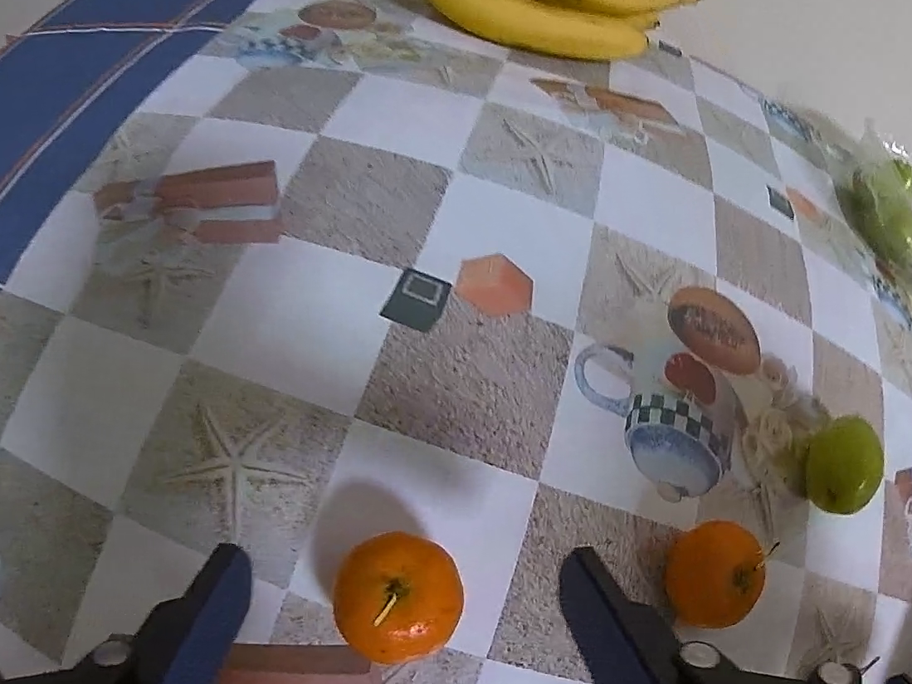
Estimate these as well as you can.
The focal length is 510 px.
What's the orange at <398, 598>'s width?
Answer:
around 36 millimetres
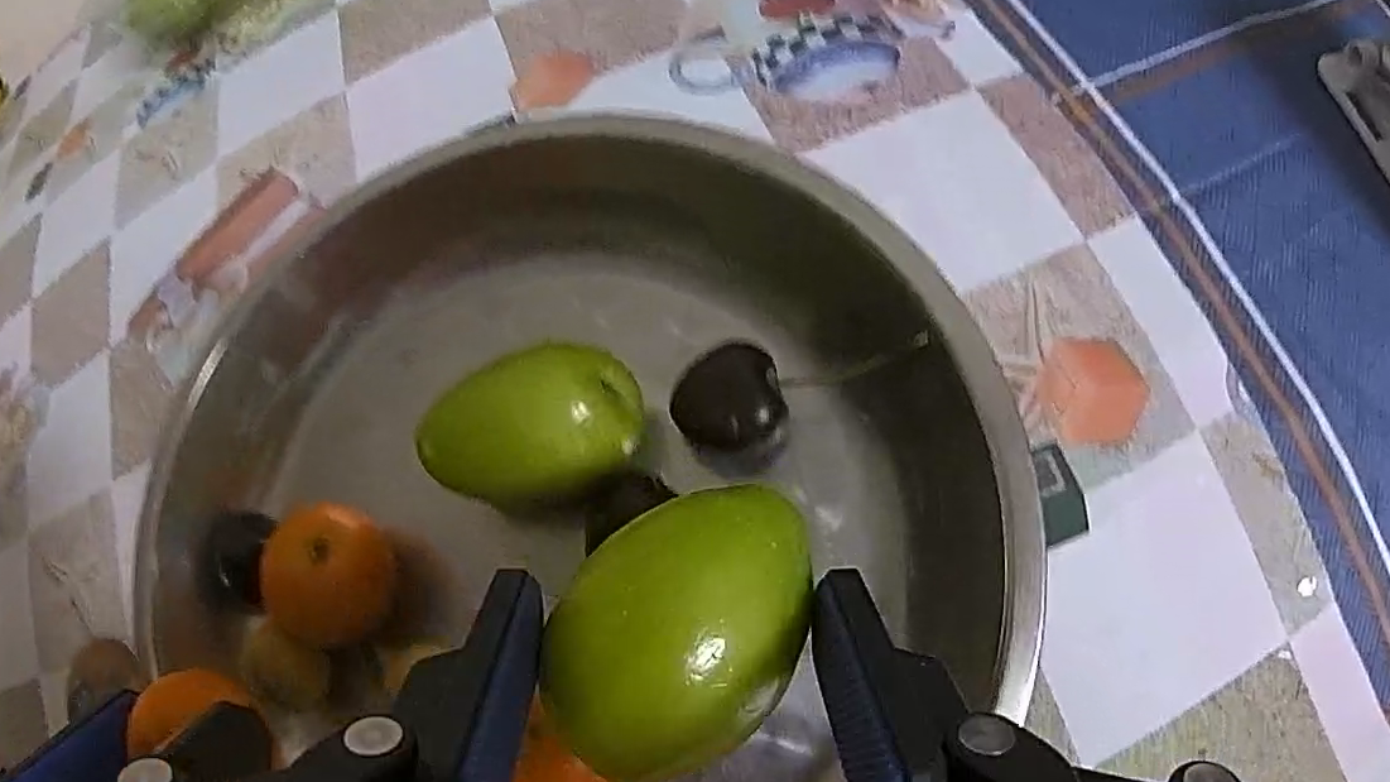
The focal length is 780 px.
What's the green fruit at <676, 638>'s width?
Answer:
around 37 millimetres
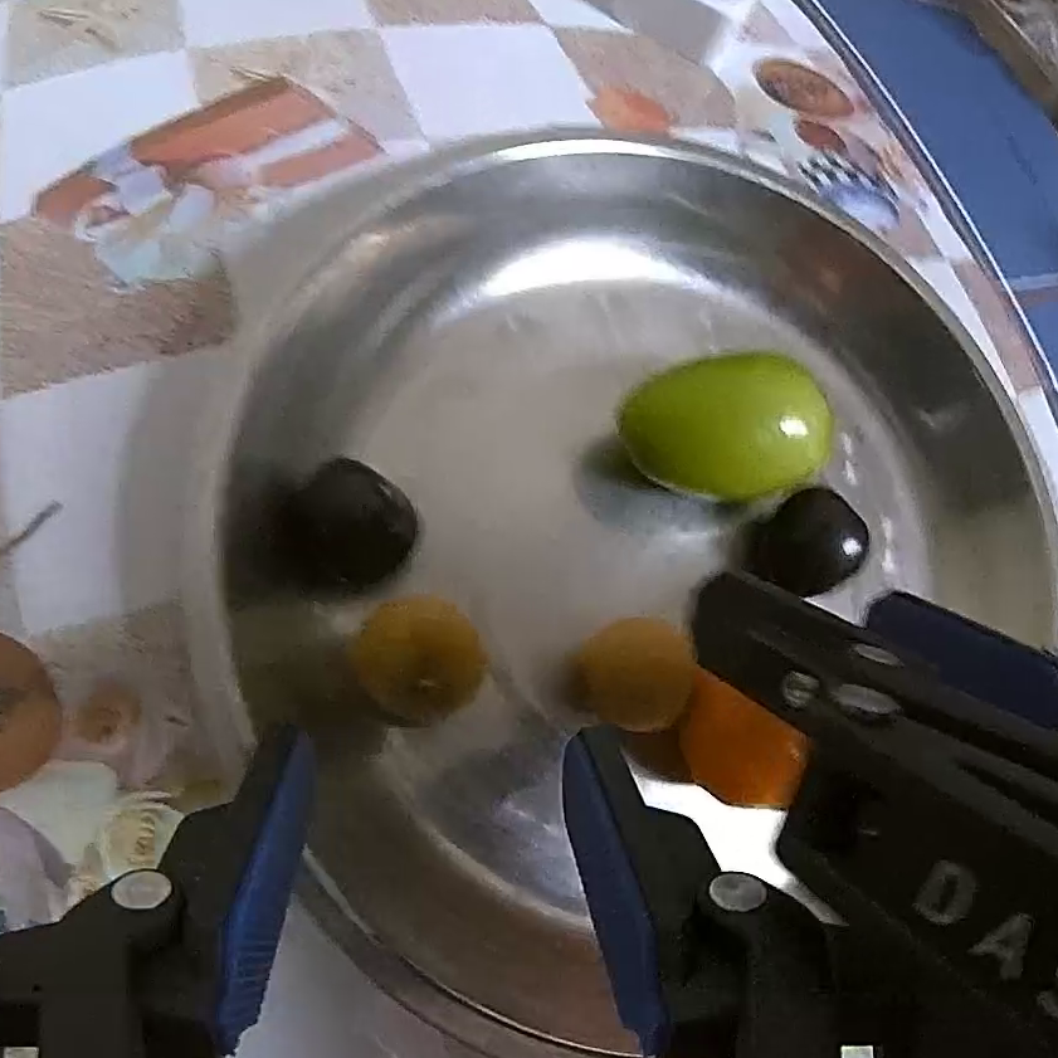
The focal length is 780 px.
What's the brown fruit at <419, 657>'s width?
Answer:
around 25 millimetres
